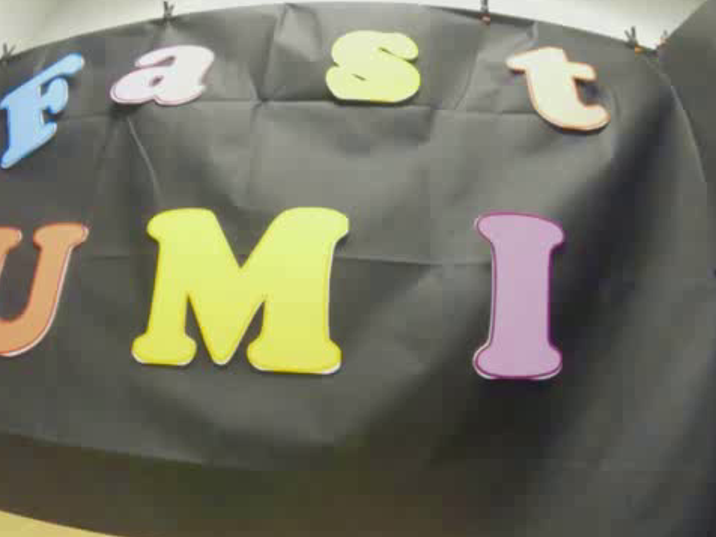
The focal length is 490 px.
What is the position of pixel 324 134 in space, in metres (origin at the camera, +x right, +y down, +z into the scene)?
(-0.061, -0.301, 0.913)

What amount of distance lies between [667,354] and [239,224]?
2.606 feet

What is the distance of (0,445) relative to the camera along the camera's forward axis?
2.050ft

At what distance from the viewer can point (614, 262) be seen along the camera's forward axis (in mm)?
791

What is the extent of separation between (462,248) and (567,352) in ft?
0.86

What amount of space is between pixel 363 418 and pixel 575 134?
76.1cm

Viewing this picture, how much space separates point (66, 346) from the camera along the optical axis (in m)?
0.72

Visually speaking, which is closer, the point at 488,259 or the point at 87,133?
the point at 488,259

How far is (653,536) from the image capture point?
595 millimetres

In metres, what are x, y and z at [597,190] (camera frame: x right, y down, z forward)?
(0.449, -0.191, 0.828)

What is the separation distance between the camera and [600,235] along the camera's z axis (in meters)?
0.80

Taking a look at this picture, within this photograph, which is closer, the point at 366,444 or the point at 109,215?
the point at 366,444

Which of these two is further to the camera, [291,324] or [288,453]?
[291,324]

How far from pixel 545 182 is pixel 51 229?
0.94 metres

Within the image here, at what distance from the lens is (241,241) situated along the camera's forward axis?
81.4 cm

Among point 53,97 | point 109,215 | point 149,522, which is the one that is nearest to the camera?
point 149,522

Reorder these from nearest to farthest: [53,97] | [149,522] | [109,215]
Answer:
1. [149,522]
2. [109,215]
3. [53,97]

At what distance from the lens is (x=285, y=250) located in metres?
0.80

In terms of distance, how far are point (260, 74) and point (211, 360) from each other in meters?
0.71

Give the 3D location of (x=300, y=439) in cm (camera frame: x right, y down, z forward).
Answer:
(-8.7, 29.1, 68.0)

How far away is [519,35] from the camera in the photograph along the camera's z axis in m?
1.05

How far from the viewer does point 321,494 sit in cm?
66.5

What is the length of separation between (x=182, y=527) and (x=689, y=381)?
3.056 feet
